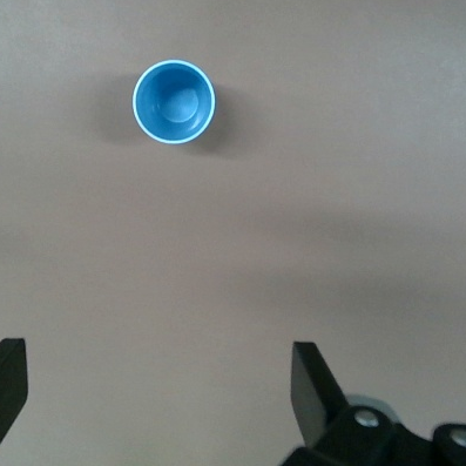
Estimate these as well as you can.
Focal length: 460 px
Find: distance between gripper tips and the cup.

around 40.7 cm

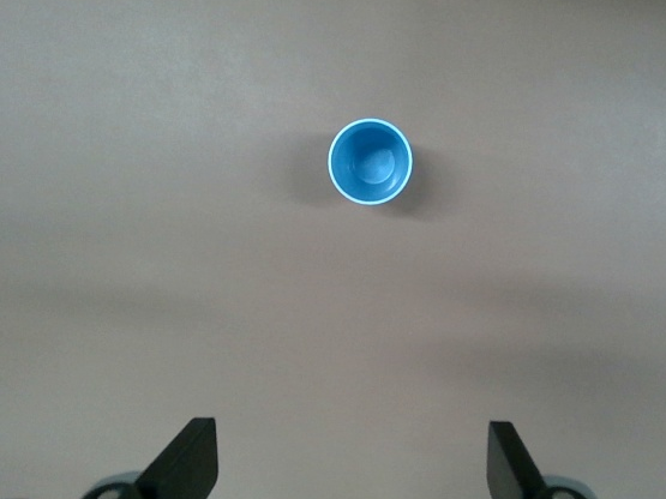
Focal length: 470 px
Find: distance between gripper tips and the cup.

around 41.3 cm

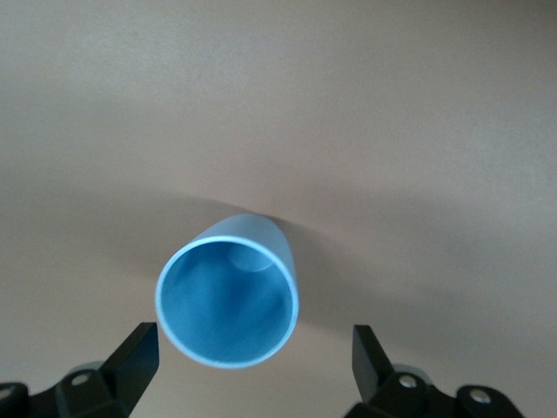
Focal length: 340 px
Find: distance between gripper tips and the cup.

around 9.2 cm

